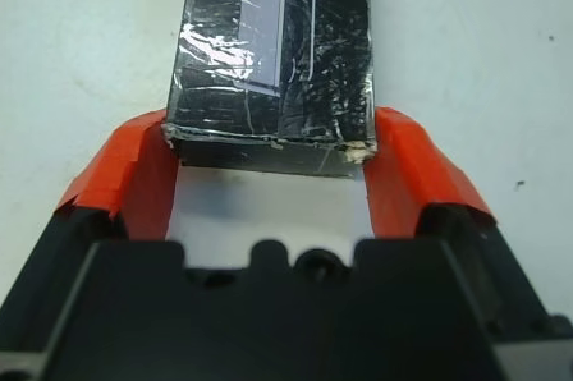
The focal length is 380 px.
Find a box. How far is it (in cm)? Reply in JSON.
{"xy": [271, 86], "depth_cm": 10.7}
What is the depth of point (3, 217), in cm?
11.3
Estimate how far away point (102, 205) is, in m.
0.077
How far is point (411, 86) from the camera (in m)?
0.145
